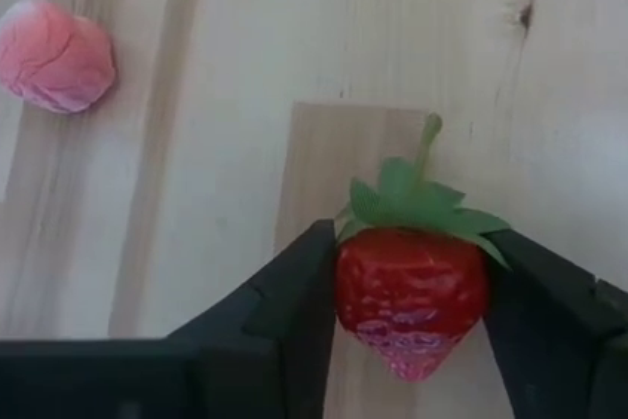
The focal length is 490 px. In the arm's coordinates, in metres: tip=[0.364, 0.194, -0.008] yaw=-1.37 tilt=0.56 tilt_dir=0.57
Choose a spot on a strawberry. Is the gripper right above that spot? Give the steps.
Strawberry: at (411, 300)
Where the gripper would land: (407, 236)
Offset right in the image: about 0.003 m
Offset up in the image: about -0.011 m
Image right, in the arm's axes = (cos(yaw), sin(yaw)) = (cos(-1.37), sin(-1.37)) = (0.199, -0.980)
Image up, in the arm's axes = (-sin(yaw), cos(yaw)) = (0.980, 0.199)
Move = offset right * image right + offset up * image up = 0.003 * (0.199, -0.980) + (-0.011) * (0.980, 0.199) = (-0.010, -0.005) m
Goal = tip + move = (0.364, 0.194) + (-0.010, -0.005) = (0.354, 0.189) m
Distance to move = sqrt((-0.010)^2 + (-0.005)^2) = 0.011 m
Lined up (within 0.02 m)? 0.011 < 0.02, so yes
